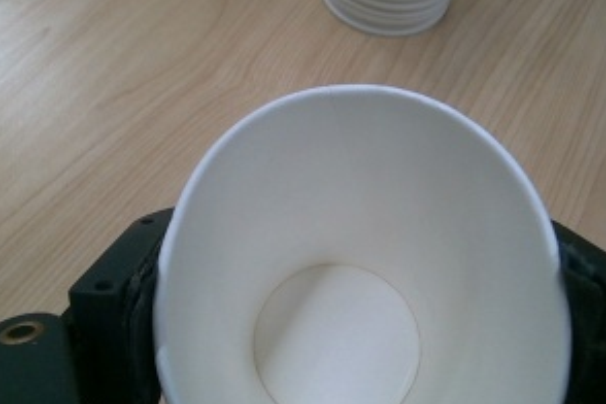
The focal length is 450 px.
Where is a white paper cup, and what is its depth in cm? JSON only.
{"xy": [363, 349], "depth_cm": 13.0}
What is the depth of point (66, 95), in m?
0.21
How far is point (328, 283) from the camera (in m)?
0.14
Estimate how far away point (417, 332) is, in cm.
13.0
